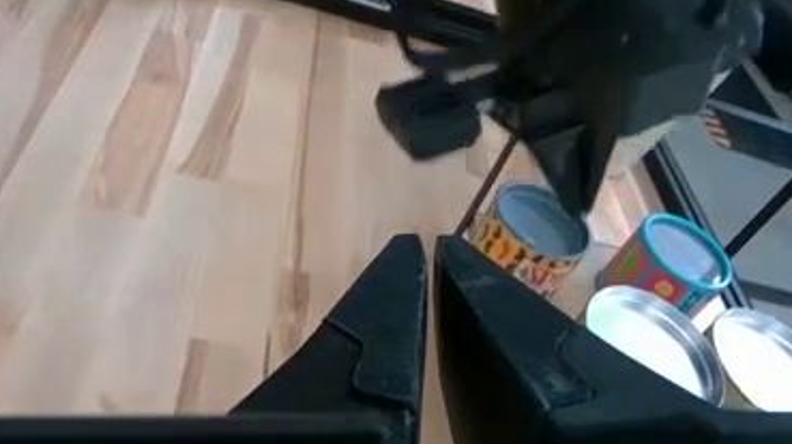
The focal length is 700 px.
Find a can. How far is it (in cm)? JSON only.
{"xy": [629, 318], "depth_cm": 31.8}
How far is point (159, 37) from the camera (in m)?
0.60
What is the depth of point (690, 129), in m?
2.73
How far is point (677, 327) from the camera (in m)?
0.32
